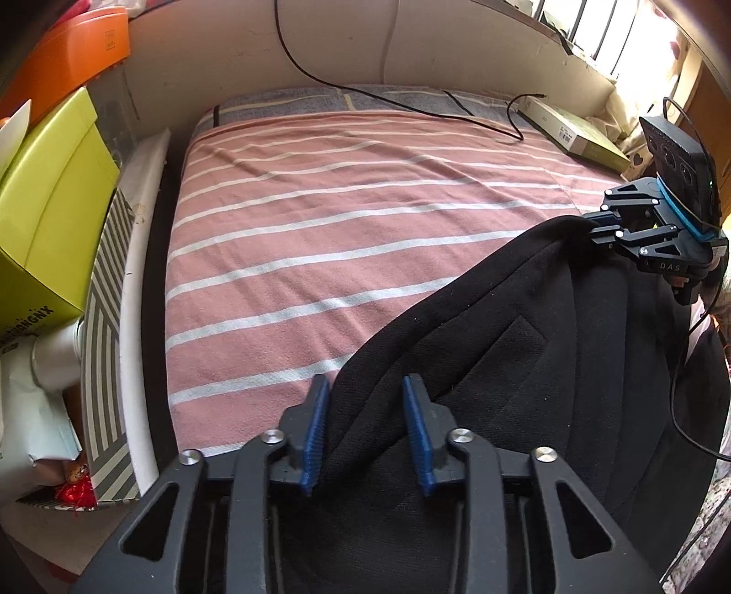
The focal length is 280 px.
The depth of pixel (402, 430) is 4.2 inches.
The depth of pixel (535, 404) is 4.4 inches.
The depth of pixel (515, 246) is 6.0 inches.
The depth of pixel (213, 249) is 6.4 inches.
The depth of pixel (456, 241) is 7.2 inches.
